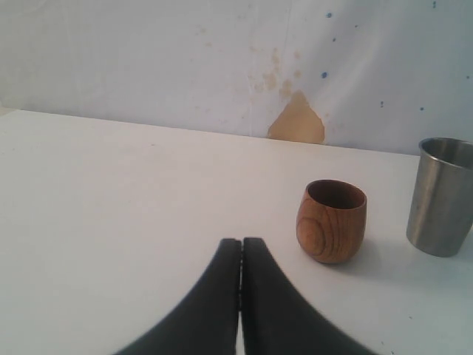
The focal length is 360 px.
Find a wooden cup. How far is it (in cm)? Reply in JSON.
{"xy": [332, 210], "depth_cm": 30.4}
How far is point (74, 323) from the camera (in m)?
0.27
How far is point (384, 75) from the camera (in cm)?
54.7
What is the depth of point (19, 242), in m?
0.35
